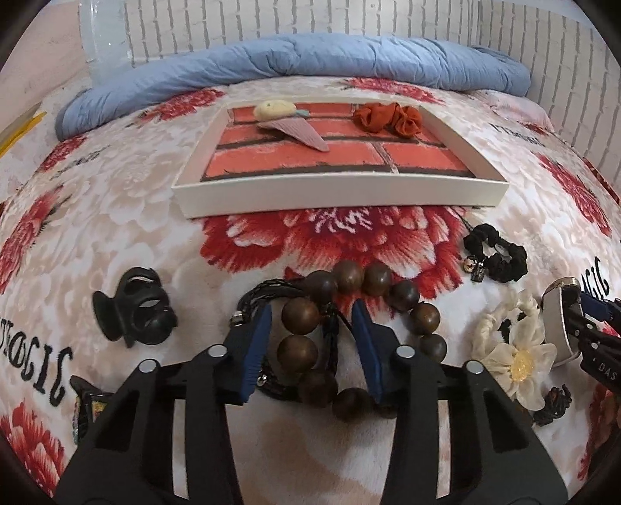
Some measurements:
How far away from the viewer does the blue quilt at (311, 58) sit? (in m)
0.552m
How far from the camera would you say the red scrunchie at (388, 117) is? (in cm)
28.1cm
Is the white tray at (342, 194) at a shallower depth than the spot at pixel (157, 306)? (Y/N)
N
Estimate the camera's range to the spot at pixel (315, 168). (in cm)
23.3cm
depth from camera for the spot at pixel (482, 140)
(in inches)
11.8in
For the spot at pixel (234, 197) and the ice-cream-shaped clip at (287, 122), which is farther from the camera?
the ice-cream-shaped clip at (287, 122)
